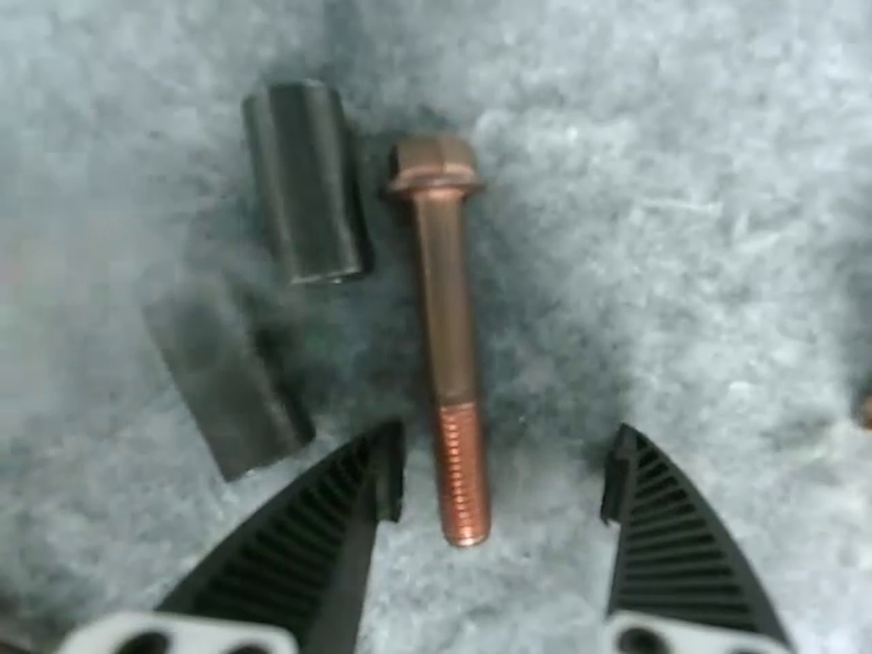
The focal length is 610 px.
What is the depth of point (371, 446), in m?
0.111
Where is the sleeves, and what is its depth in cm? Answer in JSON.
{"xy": [305, 176], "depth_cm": 10.5}
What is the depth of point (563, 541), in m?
0.119
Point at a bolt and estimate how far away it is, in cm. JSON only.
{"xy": [446, 339], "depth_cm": 11.0}
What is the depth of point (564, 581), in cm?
11.9
